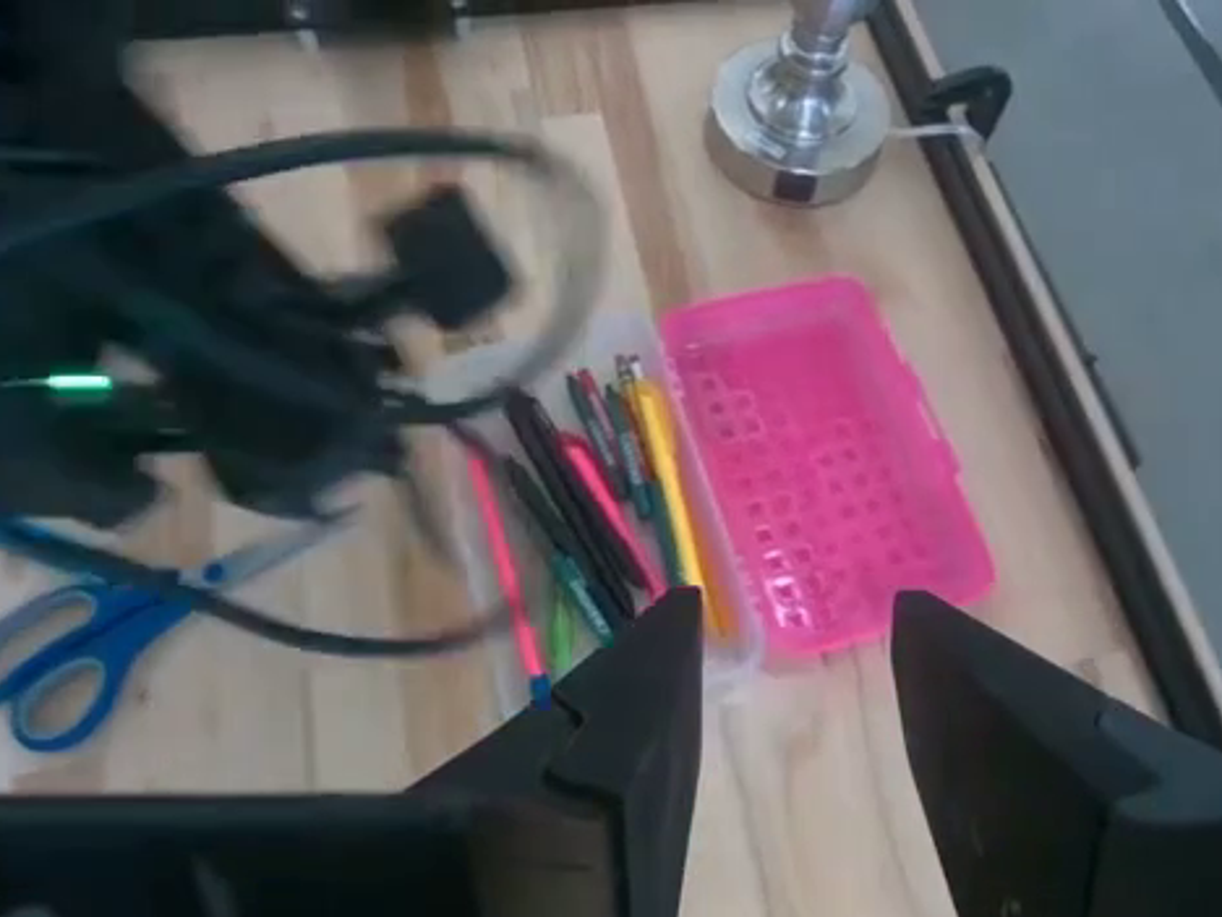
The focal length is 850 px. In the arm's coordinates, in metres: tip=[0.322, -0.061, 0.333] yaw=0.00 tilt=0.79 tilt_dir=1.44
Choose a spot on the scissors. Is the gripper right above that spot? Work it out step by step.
Scissors: at (134, 615)
Where the gripper would land: (653, 799)
Gap right in the picture ≈ -0.263 m
Gap up in the picture ≈ 0.083 m
Picture right, in the arm's axes = (cos(yaw), sin(yaw)) = (cos(0.00), sin(0.00)) = (1.000, 0.000)
Picture up, in the arm's axes = (-sin(yaw), cos(yaw)) = (0.000, 1.000)
Move = gap right × picture right + gap up × picture up = -0.263 × (1.000, 0.000) + 0.083 × (0.000, 1.000) = (-0.263, 0.083) m
Goal = tip + move = (0.322, -0.061) + (-0.263, 0.083) = (0.059, 0.022) m
Distance to move = √((-0.263)² + 0.083²) = 0.276 m
Lined up (within 0.02 m)? 0.276 ≥ 0.02, so no
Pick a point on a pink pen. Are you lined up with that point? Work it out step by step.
Pink pen: at (575, 445)
Where the gripper would land: (653, 799)
Gap right in the picture ≈ -0.051 m
Gap up in the picture ≈ 0.186 m
Picture right, in the arm's axes = (cos(yaw), sin(yaw)) = (cos(0.00), sin(0.00)) = (1.000, 0.000)
Picture up, in the arm's axes = (-sin(yaw), cos(yaw)) = (0.000, 1.000)
Move = gap right × picture right + gap up × picture up = -0.051 × (1.000, 0.000) + 0.186 × (0.000, 1.000) = (-0.051, 0.186) m
Goal = tip + move = (0.322, -0.061) + (-0.051, 0.186) = (0.271, 0.125) m
Distance to move = √((-0.051)² + 0.186²) = 0.193 m
Lined up (within 0.02 m)? 0.193 ≥ 0.02, so no
